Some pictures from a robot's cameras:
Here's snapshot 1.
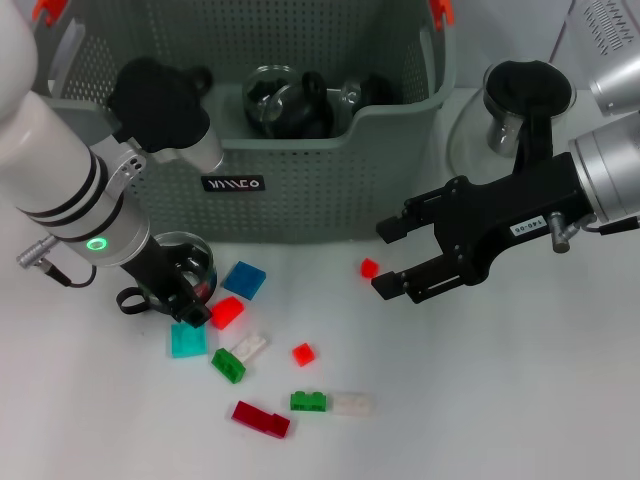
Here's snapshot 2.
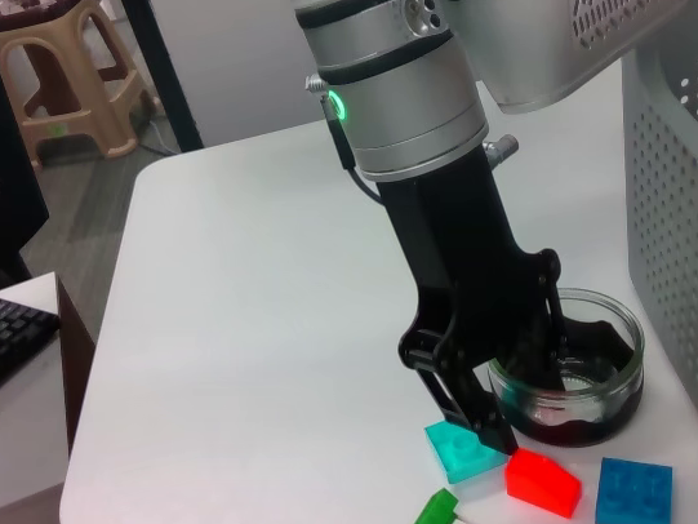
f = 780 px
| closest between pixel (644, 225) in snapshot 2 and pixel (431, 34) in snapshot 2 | pixel (431, 34) in snapshot 2 |
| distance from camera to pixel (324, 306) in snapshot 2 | 518 millimeters |
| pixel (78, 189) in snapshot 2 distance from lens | 2253 millimeters |
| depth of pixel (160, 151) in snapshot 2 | 2322 millimeters |
